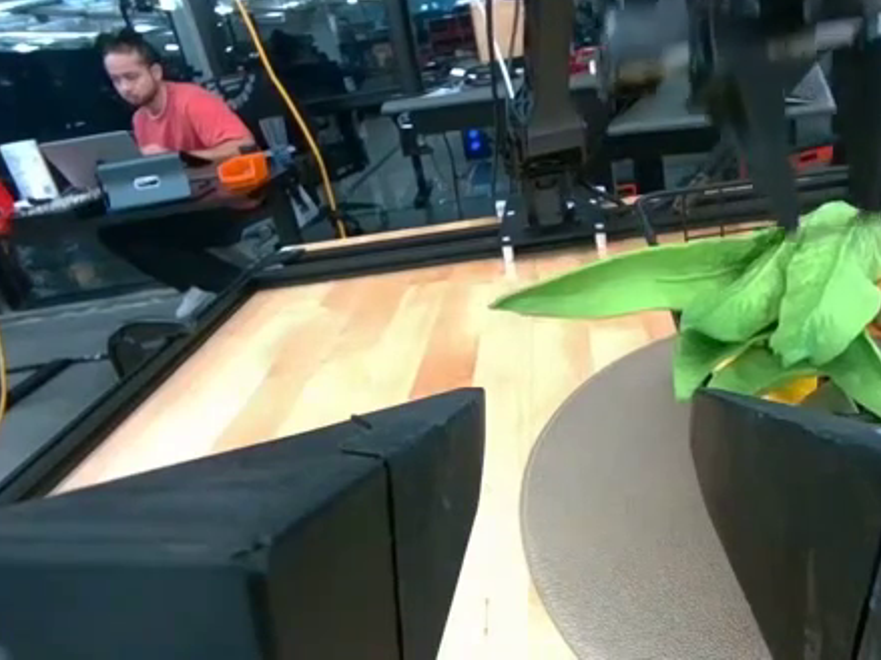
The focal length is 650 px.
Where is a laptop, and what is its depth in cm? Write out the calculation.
Position in the image: (141, 181)
Edges: (103, 188), (186, 175)
Span in the image = sqrt((186 - 103)**2 + (188 - 175)**2) = 84 px
Physical span ~ 25.1 cm
Distance = focal length * physical span / span in the image = 650 * 25.1 / 84 = 194.2 cm
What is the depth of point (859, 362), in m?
0.241
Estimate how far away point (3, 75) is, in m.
2.690
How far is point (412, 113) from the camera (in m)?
1.245
